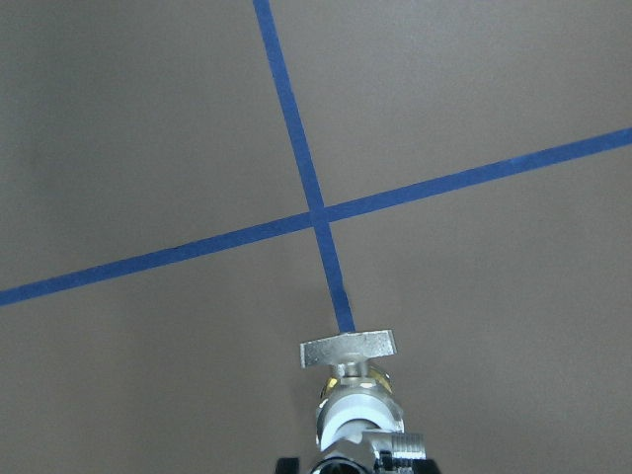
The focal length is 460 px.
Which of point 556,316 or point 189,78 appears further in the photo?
point 189,78

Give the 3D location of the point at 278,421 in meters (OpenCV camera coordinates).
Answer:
(-0.023, 0.118, 0.292)

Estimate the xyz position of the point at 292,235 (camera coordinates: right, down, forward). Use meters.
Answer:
(-0.014, -0.001, 0.298)

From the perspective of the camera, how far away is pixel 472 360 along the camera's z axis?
28.3 centimetres

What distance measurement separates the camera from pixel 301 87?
304mm

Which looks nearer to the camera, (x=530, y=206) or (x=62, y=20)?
(x=530, y=206)

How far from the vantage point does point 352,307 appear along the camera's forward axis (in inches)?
11.50

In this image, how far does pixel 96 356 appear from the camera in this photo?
12.01 inches

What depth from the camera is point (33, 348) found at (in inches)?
12.19

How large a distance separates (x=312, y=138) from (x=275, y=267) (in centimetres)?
8.8

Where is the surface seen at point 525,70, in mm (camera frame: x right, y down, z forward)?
(135, -106, 291)

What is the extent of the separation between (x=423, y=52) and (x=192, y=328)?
0.771 ft

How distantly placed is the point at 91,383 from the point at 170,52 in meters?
0.23

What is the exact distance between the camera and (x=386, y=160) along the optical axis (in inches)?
11.65

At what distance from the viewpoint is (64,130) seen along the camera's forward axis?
0.32m

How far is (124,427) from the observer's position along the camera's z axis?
300mm

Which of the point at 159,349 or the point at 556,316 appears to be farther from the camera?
the point at 159,349

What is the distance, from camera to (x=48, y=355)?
0.31 m

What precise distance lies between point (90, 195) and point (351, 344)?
0.680 ft

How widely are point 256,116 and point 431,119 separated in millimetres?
115

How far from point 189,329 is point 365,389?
14.1 centimetres
